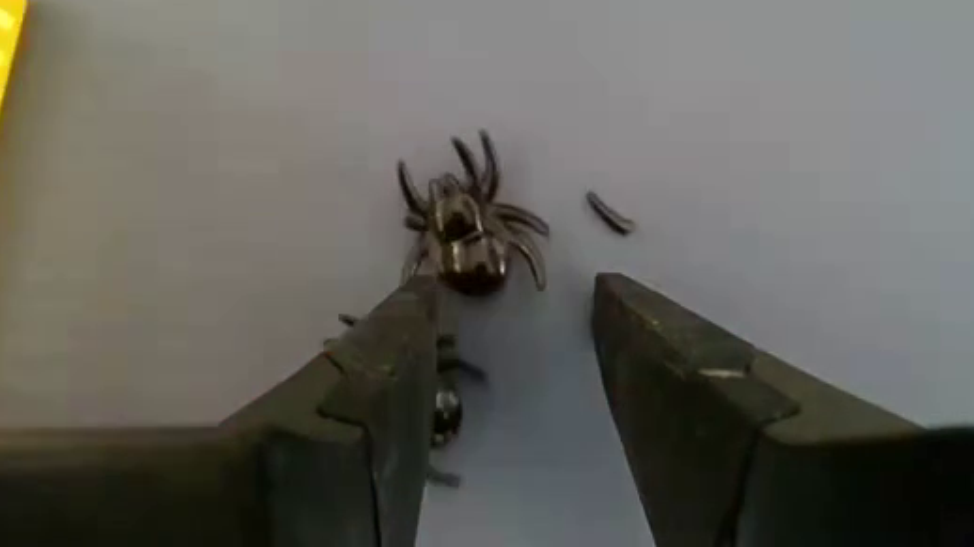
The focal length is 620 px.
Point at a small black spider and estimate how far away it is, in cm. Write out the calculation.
Position in the image: (469, 226)
Edges: (471, 151), (477, 294)
Size in the image = sqrt((477 - 471)^2 + (294 - 151)^2) = 143 px
Physical size ≈ 2.7 cm
Distance = focal length * physical size / size in the image = 620 * 2.7 / 143 = 11.7 cm
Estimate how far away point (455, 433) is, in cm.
11.0
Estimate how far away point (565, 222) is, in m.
0.11
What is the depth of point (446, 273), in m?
0.11
